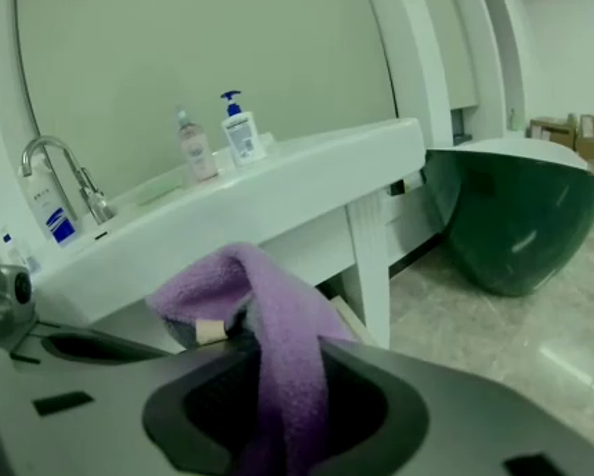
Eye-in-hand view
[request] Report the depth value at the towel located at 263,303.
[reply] 8.7 cm
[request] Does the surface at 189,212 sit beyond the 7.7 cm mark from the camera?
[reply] yes
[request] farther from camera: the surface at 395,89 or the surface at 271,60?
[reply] the surface at 395,89
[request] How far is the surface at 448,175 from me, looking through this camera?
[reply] 56.5 cm
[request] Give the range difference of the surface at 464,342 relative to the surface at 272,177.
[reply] 48.9 cm
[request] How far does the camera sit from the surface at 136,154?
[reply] 57.2 cm
